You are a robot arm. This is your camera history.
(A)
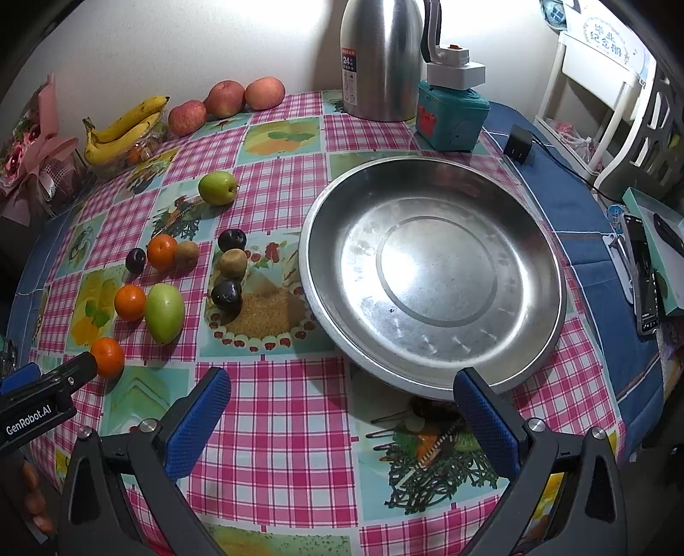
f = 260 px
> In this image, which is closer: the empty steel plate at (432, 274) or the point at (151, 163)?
empty steel plate at (432, 274)
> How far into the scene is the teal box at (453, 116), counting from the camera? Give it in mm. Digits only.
237
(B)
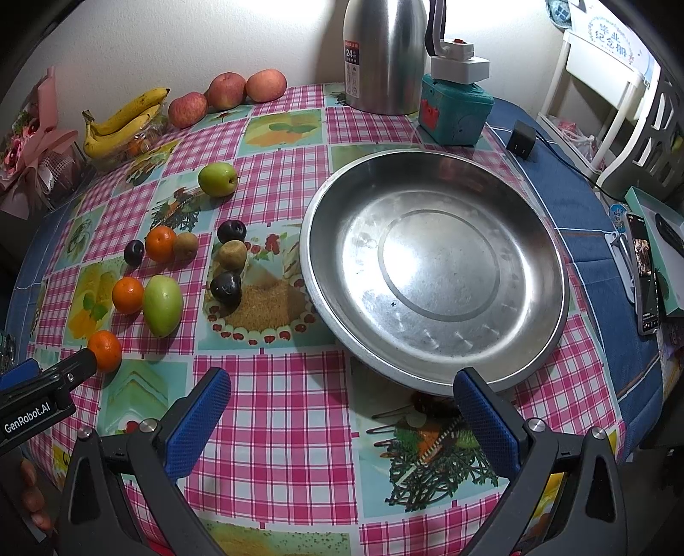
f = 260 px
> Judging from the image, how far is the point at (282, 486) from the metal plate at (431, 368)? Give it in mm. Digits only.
126
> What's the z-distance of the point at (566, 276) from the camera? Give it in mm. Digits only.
164
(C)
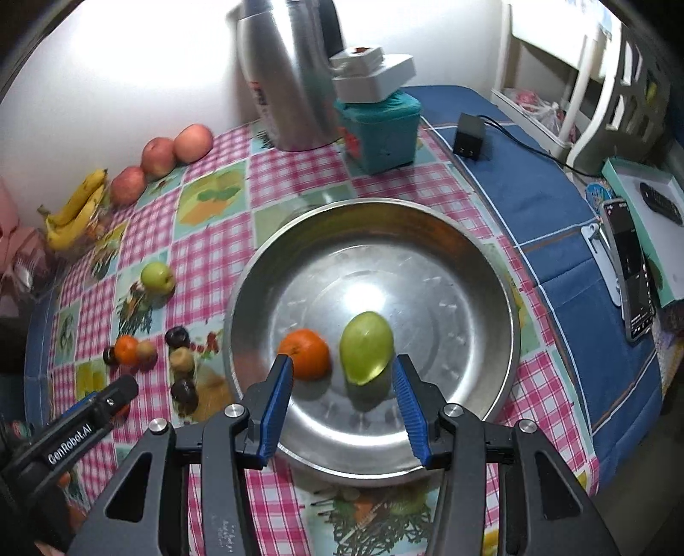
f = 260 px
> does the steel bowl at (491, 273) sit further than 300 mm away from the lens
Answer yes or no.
No.
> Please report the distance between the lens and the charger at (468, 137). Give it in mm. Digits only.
252
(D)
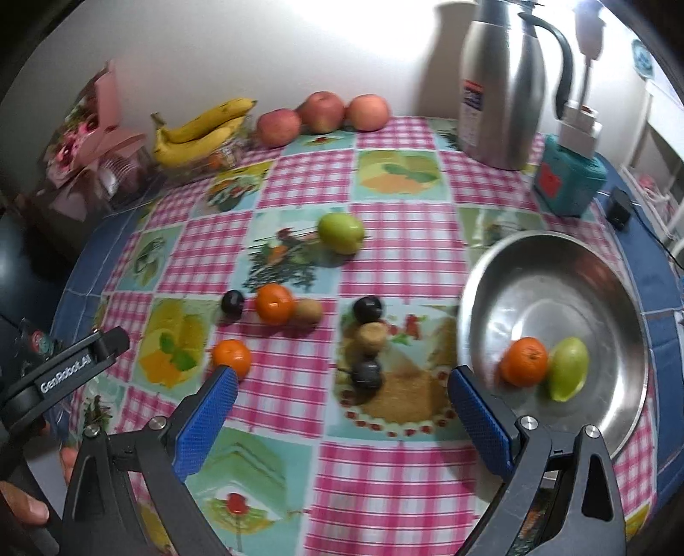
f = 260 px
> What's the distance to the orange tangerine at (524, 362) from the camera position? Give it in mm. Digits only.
150
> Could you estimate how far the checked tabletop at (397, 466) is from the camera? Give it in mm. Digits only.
159
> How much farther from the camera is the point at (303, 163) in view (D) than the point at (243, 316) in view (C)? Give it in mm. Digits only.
135
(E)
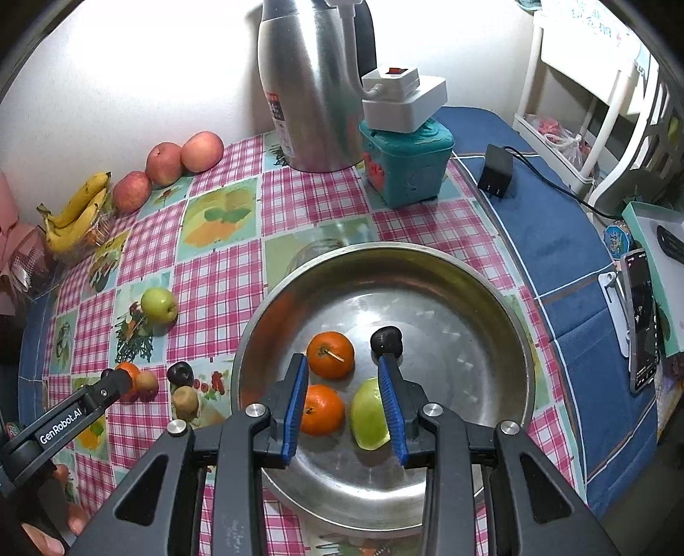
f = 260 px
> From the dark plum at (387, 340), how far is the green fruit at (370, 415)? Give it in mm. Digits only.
58
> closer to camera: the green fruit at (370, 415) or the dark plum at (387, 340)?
green fruit
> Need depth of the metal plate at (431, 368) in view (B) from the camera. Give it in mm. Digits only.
164
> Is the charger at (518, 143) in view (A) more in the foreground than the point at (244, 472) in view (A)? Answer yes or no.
No.
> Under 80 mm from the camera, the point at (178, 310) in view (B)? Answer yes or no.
No.
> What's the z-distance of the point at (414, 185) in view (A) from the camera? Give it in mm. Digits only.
247
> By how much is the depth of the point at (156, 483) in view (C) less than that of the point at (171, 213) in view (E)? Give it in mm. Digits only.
277
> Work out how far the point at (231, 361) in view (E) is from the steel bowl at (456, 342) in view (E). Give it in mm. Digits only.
199
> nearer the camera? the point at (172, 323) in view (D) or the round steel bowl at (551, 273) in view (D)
round steel bowl at (551, 273) in view (D)
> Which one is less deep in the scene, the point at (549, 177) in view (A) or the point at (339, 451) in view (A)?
point at (339, 451) in view (A)
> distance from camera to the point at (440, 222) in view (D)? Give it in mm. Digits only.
256
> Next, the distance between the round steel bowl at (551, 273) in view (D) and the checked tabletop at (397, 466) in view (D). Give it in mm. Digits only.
231
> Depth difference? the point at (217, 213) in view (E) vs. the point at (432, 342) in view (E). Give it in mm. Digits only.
91
